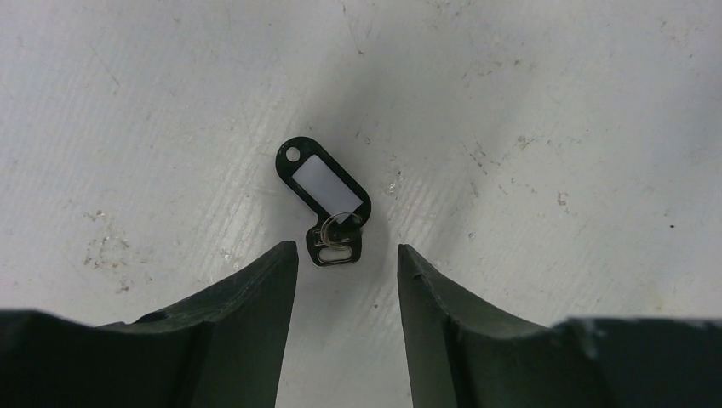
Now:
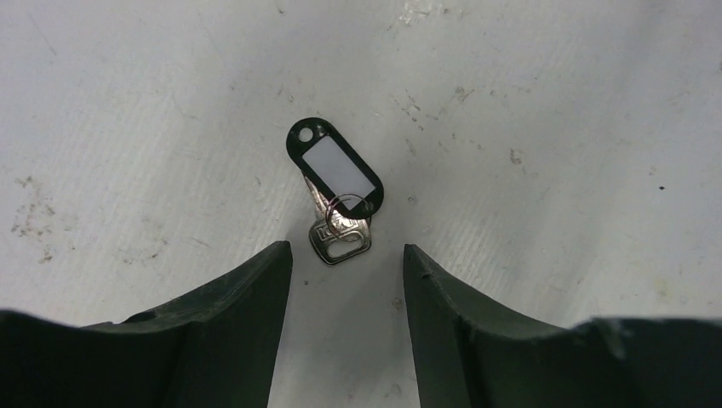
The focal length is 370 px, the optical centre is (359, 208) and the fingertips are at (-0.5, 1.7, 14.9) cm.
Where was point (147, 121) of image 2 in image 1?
[222, 158]
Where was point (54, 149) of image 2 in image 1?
[124, 184]
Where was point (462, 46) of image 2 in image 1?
[528, 97]
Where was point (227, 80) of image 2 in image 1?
[303, 119]
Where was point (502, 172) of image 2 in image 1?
[549, 212]
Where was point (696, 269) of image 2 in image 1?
[685, 289]
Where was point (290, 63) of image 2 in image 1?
[368, 105]
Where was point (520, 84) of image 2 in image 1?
[573, 135]
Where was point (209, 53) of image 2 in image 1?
[286, 92]
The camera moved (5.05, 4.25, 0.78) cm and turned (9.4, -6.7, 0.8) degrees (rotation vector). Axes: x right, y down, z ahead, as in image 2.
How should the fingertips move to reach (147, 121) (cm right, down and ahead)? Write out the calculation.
Same point in image 1: (222, 158)
Lens distortion: small
Without the rotation = (222, 158) rotated by (-9.4, 6.7, -0.8) degrees = (270, 221)
Shift in x = 270 − 147 = 123 px
Pixels from centre = 270 − 359 = -89 px
Depth = (focal length × move right − pixels from centre × move ahead) ÷ shift = (370 × 5.05 − (-89) × 0.78) ÷ 123 = (1868.5 − (-69.42)) ÷ 123 = 1937.92 ÷ 123 = 15.8 cm
Right of the camera = (x − centre x) × depth ÷ focal length = (147 − 359) × 15.8 ÷ 370 = -9.1 cm
Down from the camera = (y − centre y) × depth ÷ focal length = (121 − 208) × 15.8 ÷ 370 = -3.7 cm
From the fingertips = (right, down, depth) − fingertips = (-9.1, -3.7, 15.8) − (-0.5, 1.7, 14.9) = (-8.6, -5.4, 0.9) cm
Is that point where the fingertips would close? no
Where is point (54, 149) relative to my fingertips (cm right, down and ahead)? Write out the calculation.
Same point in image 1: (124, 184)
Lens distortion: small
Without the rotation = (124, 184) rotated by (-9.4, 6.7, -0.8) degrees = (180, 247)
Shift in x = 180 − 54 = 126 px
Pixels from centre = 180 − 359 = -179 px
Depth = (focal length × move right − pixels from centre × move ahead) ÷ shift = (370 × 5.05 − (-179) × 0.78) ÷ 126 = (1868.5 − (-139.62)) ÷ 126 = 2008.12 ÷ 126 = 15.9 cm
Right of the camera ≈ -13.3 cm
Down from the camera ≈ -2.6 cm
From the fingertips = (right, down, depth) − fingertips = (-13.3, -2.6, 15.9) − (-0.5, 1.7, 14.9) = (-12.8, -4.3, 1.0) cm
Is that point where the fingertips would close? no
